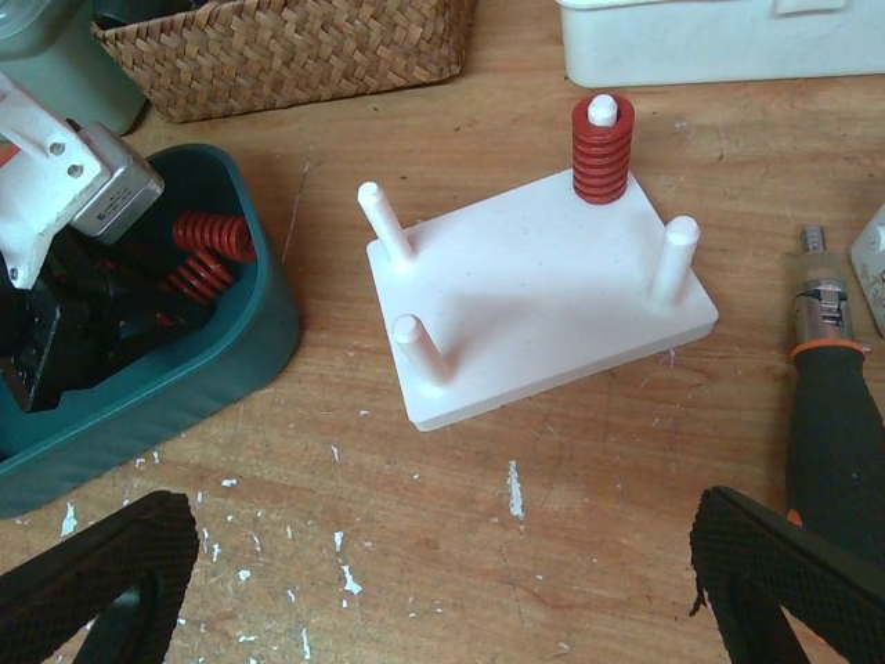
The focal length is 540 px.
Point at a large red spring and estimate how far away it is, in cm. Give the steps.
Pixel: (600, 148)
Endpoints: (573, 149), (629, 149)
Span in the image = 629 - 573 = 56 px
Actual span ~ 2.8 cm
Distance = focal length * actual span / span in the image = 540 * 2.8 / 56 = 27.0 cm
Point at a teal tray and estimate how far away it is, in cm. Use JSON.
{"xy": [53, 450], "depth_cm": 25.3}
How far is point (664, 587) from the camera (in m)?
0.225
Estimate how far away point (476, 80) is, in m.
0.391
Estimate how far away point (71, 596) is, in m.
0.067
